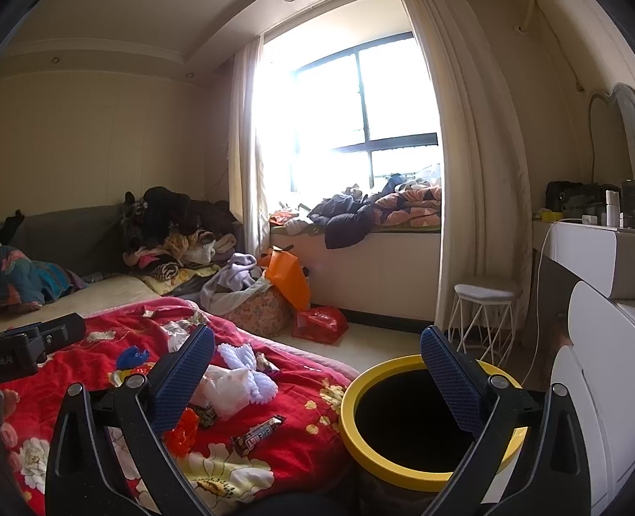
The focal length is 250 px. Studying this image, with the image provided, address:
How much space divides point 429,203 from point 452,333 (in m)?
0.736

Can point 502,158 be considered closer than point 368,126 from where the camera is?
Yes

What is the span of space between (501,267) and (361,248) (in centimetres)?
88.8

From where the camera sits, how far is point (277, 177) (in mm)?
2266

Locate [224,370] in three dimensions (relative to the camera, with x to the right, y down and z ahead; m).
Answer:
(-0.125, 0.150, 0.297)

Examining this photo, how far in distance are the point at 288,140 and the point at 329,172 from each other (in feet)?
1.972

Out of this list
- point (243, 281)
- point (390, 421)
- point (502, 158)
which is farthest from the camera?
point (243, 281)

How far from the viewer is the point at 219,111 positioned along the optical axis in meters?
2.348

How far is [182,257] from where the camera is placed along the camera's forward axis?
1705 mm

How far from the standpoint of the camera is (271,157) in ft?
7.021

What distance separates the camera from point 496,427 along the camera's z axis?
1.73 inches

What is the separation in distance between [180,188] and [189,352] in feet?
9.252

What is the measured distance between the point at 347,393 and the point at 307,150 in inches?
103.99

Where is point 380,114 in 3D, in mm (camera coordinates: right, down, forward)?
(593, -1366, 2073)

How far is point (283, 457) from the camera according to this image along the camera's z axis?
0.227m

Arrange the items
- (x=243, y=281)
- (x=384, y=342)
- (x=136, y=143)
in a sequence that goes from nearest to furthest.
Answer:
(x=384, y=342), (x=243, y=281), (x=136, y=143)

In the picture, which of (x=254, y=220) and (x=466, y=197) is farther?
(x=254, y=220)

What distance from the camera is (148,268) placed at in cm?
155.5

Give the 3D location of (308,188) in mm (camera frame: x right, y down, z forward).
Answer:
(-90, -720, 2549)

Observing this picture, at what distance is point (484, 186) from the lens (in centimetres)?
104.8

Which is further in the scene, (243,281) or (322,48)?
(322,48)

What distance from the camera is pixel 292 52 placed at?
2061 mm

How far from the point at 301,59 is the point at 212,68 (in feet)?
3.348
